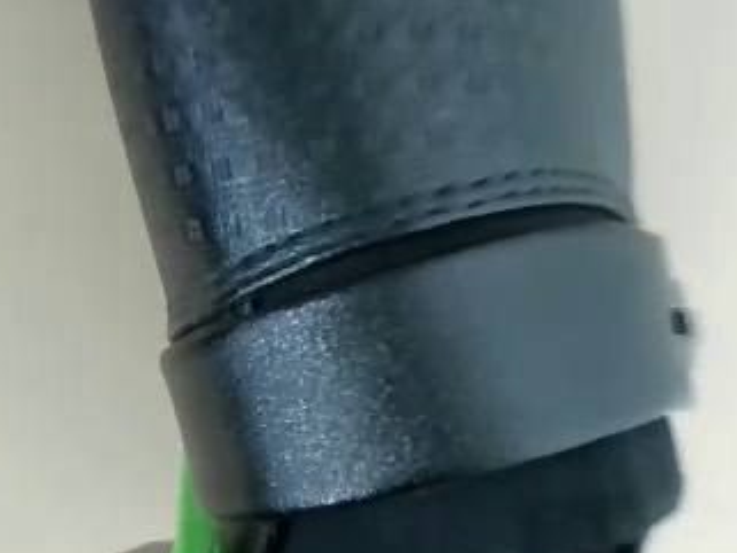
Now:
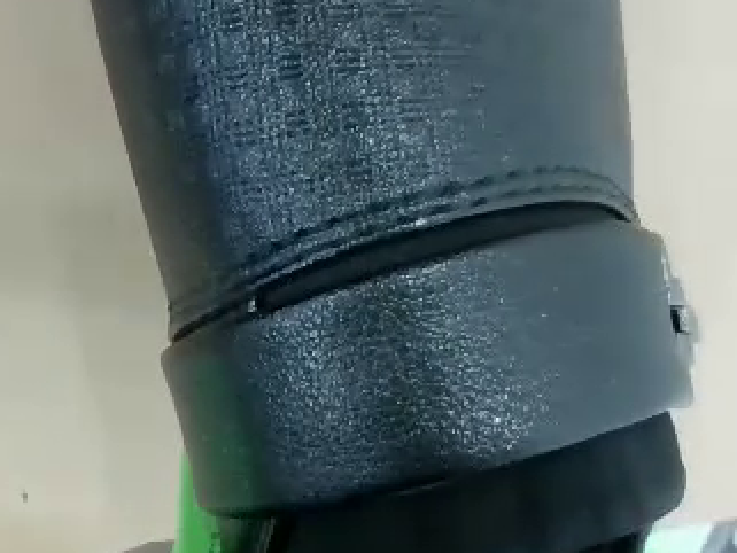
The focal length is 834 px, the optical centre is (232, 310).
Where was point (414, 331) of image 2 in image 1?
moved
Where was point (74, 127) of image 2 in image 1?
out of view
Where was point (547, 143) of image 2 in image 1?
on the gripper
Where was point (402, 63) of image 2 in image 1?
moved
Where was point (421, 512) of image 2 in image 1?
on the gripper
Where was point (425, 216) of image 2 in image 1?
moved
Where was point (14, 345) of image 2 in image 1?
out of view
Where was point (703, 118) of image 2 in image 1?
out of view
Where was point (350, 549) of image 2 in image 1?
on the gripper
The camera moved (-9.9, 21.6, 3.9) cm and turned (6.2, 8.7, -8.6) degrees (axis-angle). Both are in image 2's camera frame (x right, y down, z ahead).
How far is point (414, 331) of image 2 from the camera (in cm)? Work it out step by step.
Same point in image 1: it moved, so can't triangulate
Estimated depth ≈ 7.7 cm
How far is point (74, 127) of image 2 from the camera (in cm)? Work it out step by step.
Same point in image 1: out of view, so can't triangulate
Estimated depth ≈ 22.0 cm
